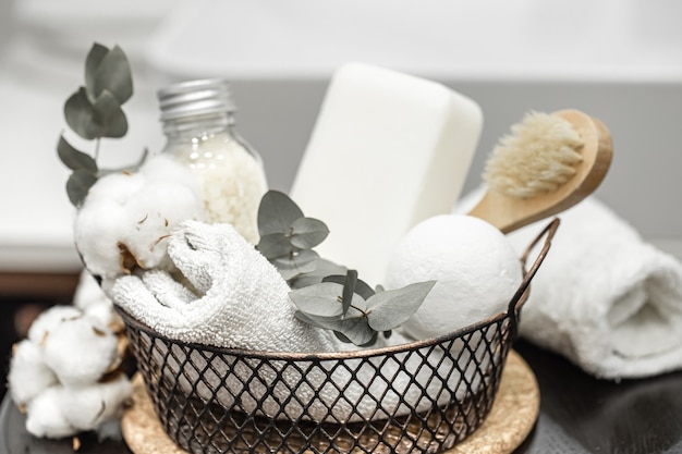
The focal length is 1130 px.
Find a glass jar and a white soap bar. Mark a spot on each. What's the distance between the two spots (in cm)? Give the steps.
Glass jar: pixel (215, 151), depth ≈ 64.0 cm
White soap bar: pixel (384, 161), depth ≈ 66.8 cm
Gap across the image ≈ 9.7 cm
Depth gap = 66.8 − 64.0 = 2.8 cm
Total distance = √(gap across the image² + depth gap²) = √(9.7² + 2.8²) = 10.1 cm
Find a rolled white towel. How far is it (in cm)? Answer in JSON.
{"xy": [266, 326], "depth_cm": 54.2}
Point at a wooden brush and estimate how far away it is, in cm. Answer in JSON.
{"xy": [544, 168], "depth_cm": 61.4}
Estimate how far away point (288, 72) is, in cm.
85.8
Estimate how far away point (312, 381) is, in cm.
55.8
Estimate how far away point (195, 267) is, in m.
0.544
